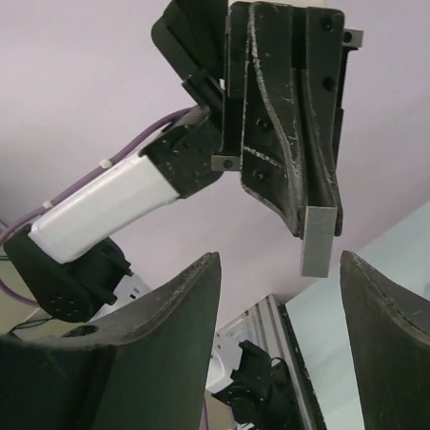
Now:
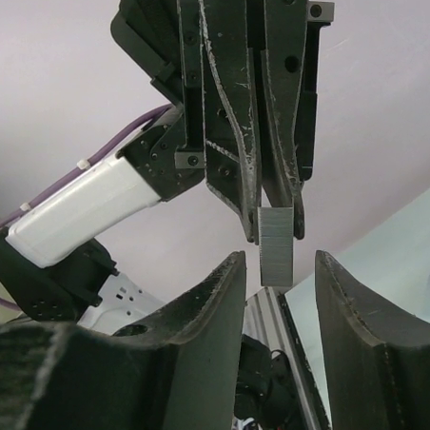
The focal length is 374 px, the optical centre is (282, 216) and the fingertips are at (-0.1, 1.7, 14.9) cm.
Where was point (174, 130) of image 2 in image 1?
[199, 131]
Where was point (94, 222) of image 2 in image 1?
[114, 218]
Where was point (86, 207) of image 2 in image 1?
[106, 206]
